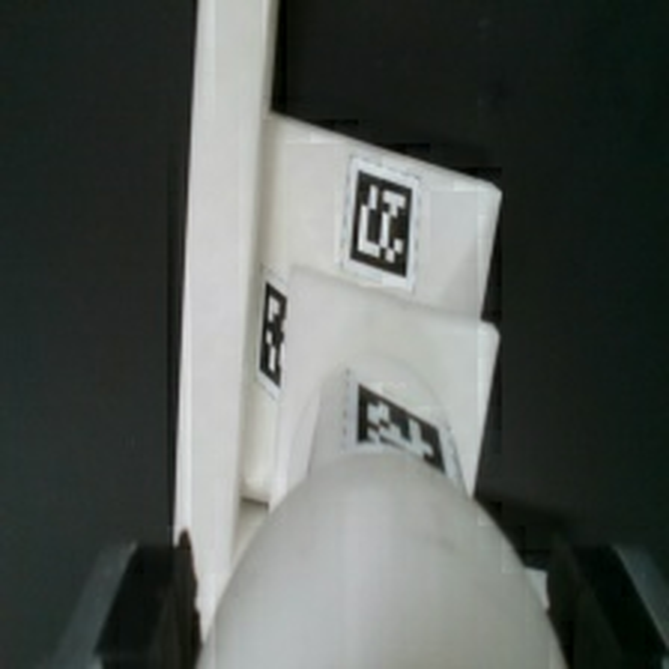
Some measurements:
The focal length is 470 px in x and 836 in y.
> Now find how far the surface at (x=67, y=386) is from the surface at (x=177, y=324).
Around 0.048 m.
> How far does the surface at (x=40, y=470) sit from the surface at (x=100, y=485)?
Around 0.024 m.
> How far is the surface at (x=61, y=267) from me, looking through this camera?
Around 0.181 m.
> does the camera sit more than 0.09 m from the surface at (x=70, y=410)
Yep.
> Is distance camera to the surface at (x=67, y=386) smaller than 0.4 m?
Yep.
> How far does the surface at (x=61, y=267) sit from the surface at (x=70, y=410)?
Around 0.034 m.
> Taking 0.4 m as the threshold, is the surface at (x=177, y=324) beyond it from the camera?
Nope.
